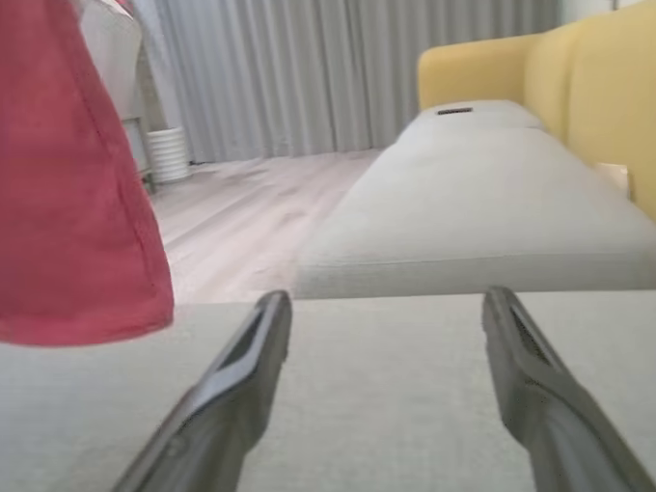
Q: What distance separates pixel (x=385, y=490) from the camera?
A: Maybe 23.6 centimeters.
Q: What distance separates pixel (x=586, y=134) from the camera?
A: Maybe 124.2 centimeters.
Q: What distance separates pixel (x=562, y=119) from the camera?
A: Maybe 154.6 centimeters.
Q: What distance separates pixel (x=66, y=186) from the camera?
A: Maybe 25.2 centimeters.
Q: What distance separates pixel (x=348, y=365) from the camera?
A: Maybe 34.9 centimeters.
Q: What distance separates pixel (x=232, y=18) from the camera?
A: Maybe 395.4 centimeters.
